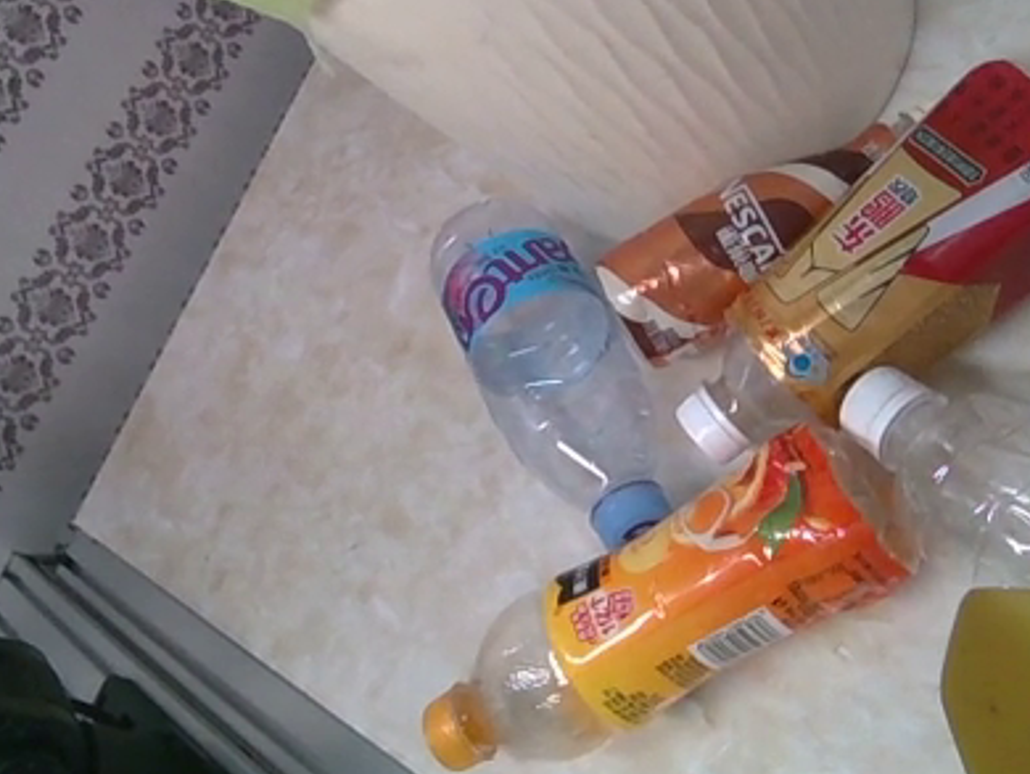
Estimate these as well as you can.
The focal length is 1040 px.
- Width across the orange juice bottle, please. Measure in inches.
= 2.1
- How far back from the lens is the orange juice bottle, in inches?
= 13.6
